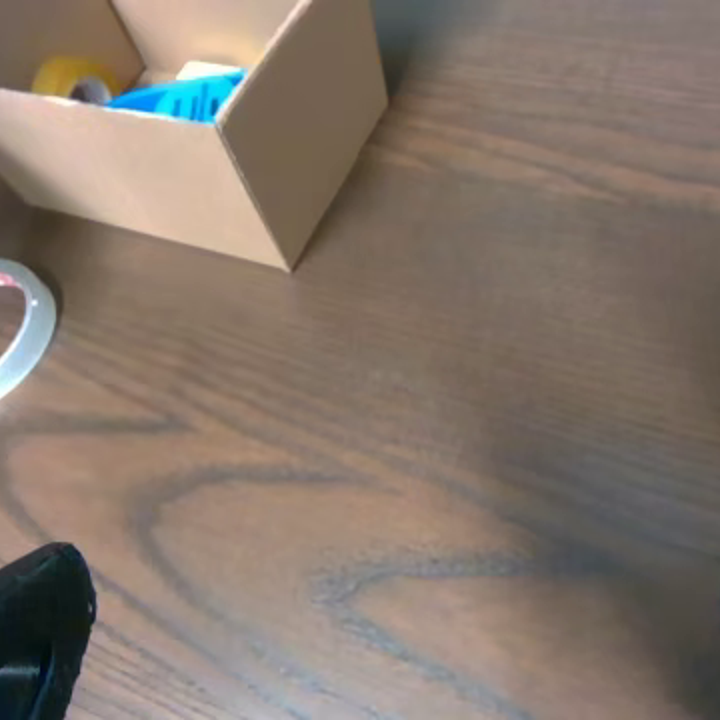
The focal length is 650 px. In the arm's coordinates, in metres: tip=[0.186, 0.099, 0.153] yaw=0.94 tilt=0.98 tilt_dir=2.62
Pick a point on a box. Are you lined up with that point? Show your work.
Box: at (223, 187)
Spot straight below the gripper: (476, 684)
Error right in the image ≈ -0.100 m
Error up in the image ≈ 0.197 m
Image right, in the arm's axes = (cos(yaw), sin(yaw)) = (cos(0.94), sin(0.94)) = (0.590, 0.808)
Image up, in the arm's axes = (-sin(yaw), cos(yaw)) = (-0.808, 0.590)
Move = error right × image right + error up × image up = -0.100 × (0.590, 0.808) + 0.197 × (-0.808, 0.590) = (-0.218, 0.035) m
New position = tip + move = (0.186, 0.099) + (-0.218, 0.035) = (-0.032, 0.134) m
Length of the move = √((-0.218)² + 0.035²) = 0.221 m
Lined up (within 0.02 m)? 0.221 ≥ 0.02, so no
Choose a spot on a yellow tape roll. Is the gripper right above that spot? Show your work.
Yellow tape roll: at (77, 79)
Spot straight below the gripper: (476, 684)
Error right in the image ≈ -0.217 m
Error up in the image ≈ 0.317 m
Image right, in the arm's axes = (cos(yaw), sin(yaw)) = (cos(0.94), sin(0.94)) = (0.590, 0.808)
Image up, in the arm's axes = (-sin(yaw), cos(yaw)) = (-0.808, 0.590)
Move = error right × image right + error up × image up = -0.217 × (0.590, 0.808) + 0.317 × (-0.808, 0.590) = (-0.384, 0.012) m
New position = tip + move = (0.186, 0.099) + (-0.384, 0.012) = (-0.198, 0.111) m
Length of the move = √((-0.384)² + 0.012²) = 0.384 m
Lined up (within 0.02 m)? 0.384 ≥ 0.02, so no
